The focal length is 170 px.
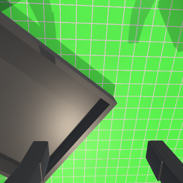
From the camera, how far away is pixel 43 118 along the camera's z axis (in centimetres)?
20.5

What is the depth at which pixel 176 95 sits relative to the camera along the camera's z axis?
0.217 meters

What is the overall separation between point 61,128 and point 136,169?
0.132 meters

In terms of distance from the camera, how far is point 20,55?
0.177 m

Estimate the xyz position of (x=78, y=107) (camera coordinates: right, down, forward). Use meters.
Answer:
(-0.016, 0.019, 0.205)

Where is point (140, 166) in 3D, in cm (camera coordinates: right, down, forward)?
(7.2, 11.1, 25.3)

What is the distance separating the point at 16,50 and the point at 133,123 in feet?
0.541

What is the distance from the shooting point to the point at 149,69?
201mm

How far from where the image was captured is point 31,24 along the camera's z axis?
0.561ft

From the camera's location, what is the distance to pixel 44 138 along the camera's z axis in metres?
0.215

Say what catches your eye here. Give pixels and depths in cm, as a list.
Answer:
- tray (20, 93): 19.1 cm

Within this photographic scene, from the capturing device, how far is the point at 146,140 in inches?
9.32

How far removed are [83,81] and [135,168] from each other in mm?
164

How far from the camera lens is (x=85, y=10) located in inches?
6.78
